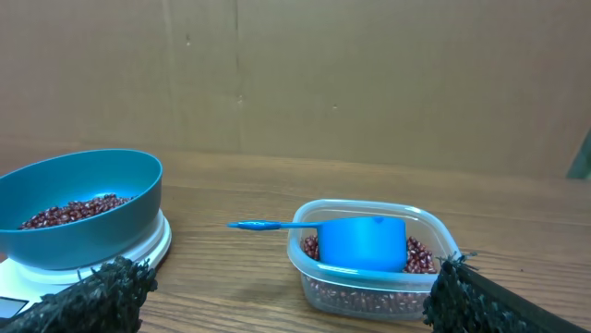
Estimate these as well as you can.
> Would you say the blue scoop at (362, 241) is less than 400 mm from the gripper's fingertips? (Y/N)
Y
> Operator question: is the bowl at (78, 176) to the gripper's left in this view? (Y/N)
Y
> Suppose you drive the end effector forward by 100 mm. Would you still come up short of the bowl at (78, 176)? (Y/N)
Y
